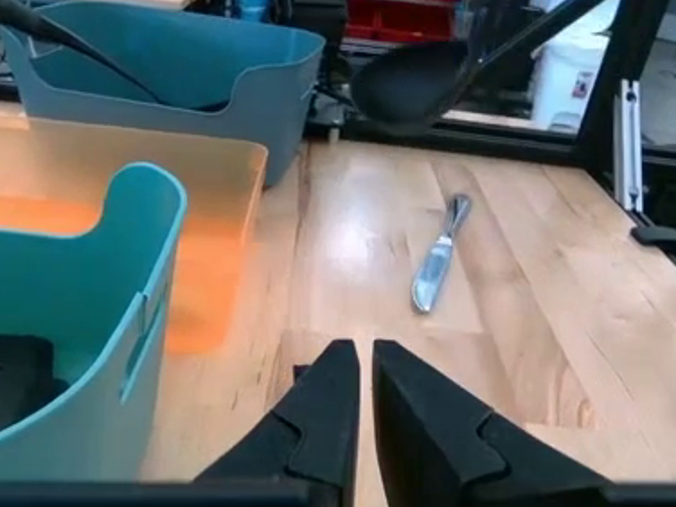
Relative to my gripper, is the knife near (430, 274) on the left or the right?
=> Right.
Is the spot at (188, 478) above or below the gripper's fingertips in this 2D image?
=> Below.
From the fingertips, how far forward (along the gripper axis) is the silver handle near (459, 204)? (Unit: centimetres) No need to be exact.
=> 43 centimetres.
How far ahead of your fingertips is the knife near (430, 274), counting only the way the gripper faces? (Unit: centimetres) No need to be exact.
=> 31 centimetres.
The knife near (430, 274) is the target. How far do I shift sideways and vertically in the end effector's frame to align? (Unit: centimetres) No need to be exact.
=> 7 centimetres right; 9 centimetres down.
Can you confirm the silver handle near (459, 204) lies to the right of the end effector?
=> Yep.
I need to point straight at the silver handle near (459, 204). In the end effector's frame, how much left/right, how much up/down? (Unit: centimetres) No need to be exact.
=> 12 centimetres right; 7 centimetres down.
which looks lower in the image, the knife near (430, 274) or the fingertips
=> The fingertips.
